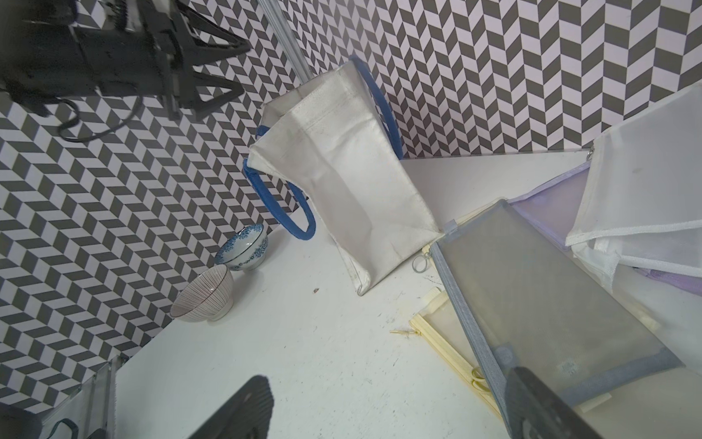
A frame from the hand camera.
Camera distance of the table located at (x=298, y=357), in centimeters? Approximately 35.5 cm
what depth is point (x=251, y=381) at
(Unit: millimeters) Approximately 86 mm
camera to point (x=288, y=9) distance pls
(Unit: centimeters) Approximately 69.5 cm
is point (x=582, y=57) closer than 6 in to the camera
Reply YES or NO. NO
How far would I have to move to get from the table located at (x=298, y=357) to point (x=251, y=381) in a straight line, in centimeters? Approximately 29.6 cm
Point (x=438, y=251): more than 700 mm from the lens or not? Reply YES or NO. NO
